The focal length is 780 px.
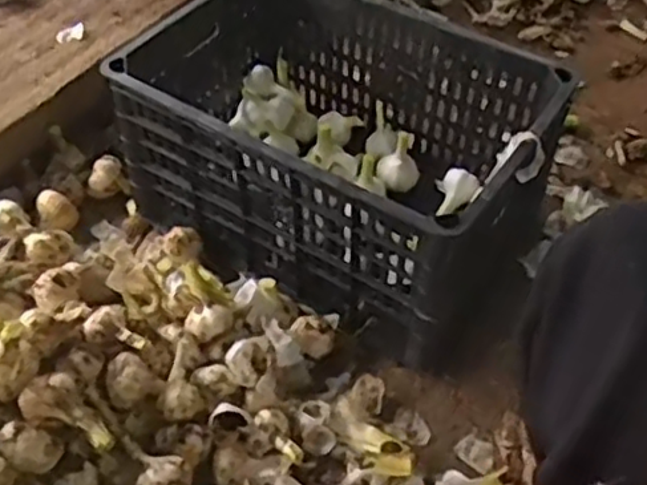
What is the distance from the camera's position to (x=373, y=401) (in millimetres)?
825

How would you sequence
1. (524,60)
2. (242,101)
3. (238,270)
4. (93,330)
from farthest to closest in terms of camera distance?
1. (242,101)
2. (238,270)
3. (524,60)
4. (93,330)

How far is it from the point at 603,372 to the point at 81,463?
1.626ft

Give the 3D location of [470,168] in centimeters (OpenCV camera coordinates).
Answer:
(19.2, -9.7, 101.2)

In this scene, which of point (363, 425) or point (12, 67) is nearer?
point (363, 425)

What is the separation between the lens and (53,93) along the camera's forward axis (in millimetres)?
1040

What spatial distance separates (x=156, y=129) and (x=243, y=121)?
18.6 centimetres

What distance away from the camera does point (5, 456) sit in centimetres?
67.4

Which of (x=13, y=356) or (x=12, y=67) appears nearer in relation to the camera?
(x=13, y=356)

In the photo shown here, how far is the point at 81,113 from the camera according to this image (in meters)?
1.064

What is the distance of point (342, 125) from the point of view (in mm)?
1018

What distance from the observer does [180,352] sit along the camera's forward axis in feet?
2.675

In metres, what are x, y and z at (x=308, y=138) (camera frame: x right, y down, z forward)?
(-0.019, -0.137, 1.033)

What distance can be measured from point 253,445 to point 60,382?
191mm

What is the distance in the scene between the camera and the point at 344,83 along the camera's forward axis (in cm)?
105.0

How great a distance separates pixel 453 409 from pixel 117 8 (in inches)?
30.00

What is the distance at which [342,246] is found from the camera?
0.816m

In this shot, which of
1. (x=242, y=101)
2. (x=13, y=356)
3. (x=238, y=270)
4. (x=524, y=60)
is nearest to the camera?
(x=13, y=356)

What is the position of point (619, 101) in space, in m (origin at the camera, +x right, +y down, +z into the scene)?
(0.453, -0.215, 1.176)

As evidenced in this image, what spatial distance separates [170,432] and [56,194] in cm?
36.9

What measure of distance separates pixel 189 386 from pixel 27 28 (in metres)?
0.638

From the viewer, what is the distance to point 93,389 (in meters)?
0.758

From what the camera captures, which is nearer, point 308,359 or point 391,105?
point 308,359
